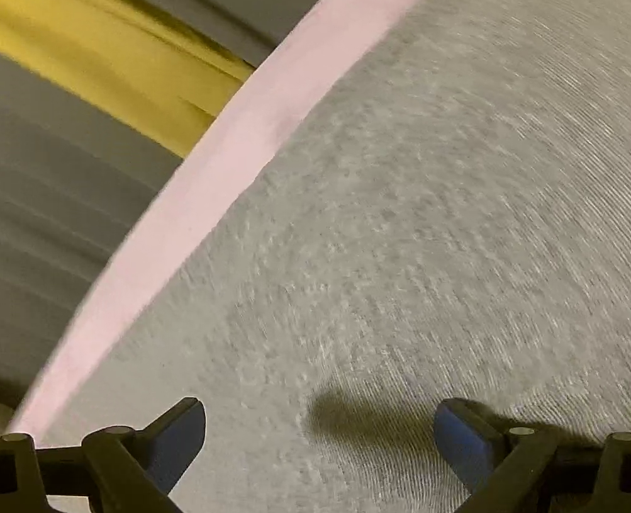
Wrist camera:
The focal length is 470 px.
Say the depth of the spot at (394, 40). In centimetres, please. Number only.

25.3

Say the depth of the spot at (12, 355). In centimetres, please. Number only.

153.0

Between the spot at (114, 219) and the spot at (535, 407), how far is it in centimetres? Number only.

136.3

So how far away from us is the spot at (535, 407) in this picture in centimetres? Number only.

11.4

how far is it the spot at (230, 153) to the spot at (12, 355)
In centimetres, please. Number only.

166.9

